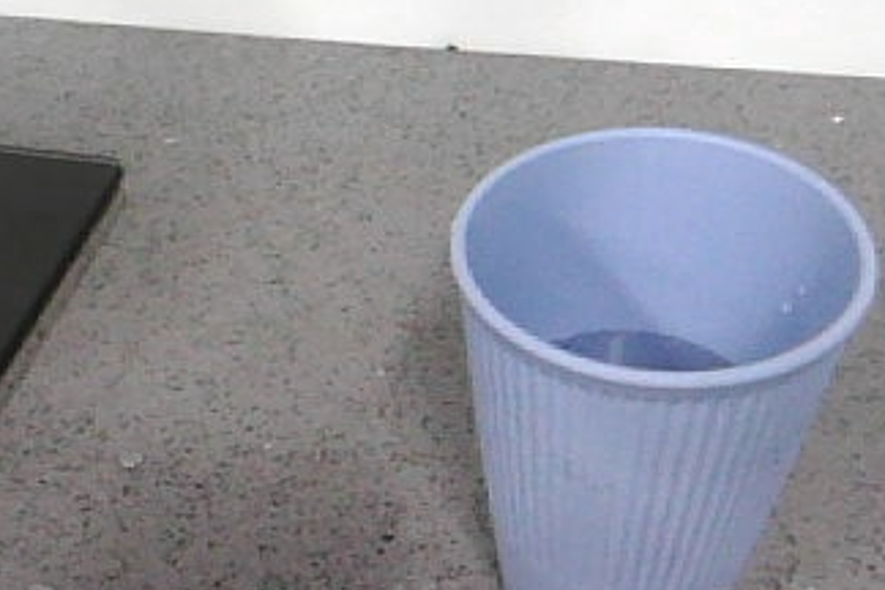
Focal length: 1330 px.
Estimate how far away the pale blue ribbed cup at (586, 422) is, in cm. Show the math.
Physical span ≈ 11.7 cm
Endpoints: (506, 589), (723, 138)
Span in pixels = √((723 − 506)² + (589 − 138)²) = 500 px
Depth = focal length × physical span ÷ span in pixels = 1330 × 11.7 ÷ 500 = 31.1 cm
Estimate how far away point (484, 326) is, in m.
0.26
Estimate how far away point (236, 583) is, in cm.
35.0
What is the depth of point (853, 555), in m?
0.34
